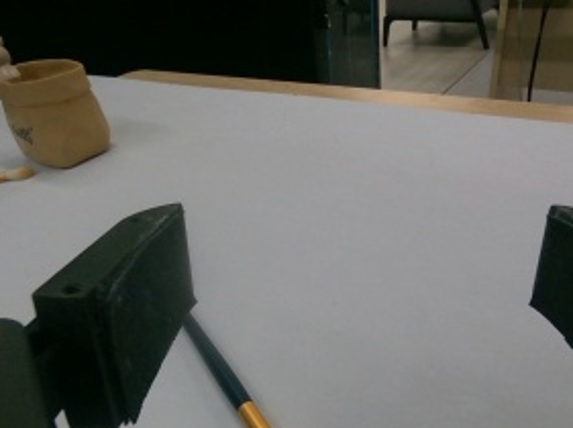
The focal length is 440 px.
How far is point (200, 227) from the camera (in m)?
0.299
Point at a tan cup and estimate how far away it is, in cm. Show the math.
Position in the image: (56, 121)
Endpoints: (11, 130), (93, 94)
Apparent size = sqrt((93 - 11)^2 + (130 - 94)^2) = 90 px
Physical size ≈ 7.5 cm
Depth = focal length * physical size / apparent size = 440 * 7.5 / 90 = 36.7 cm
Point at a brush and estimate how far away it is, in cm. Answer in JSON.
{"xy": [23, 172], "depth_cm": 38.3}
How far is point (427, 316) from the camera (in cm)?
21.6
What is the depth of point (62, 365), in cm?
6.8
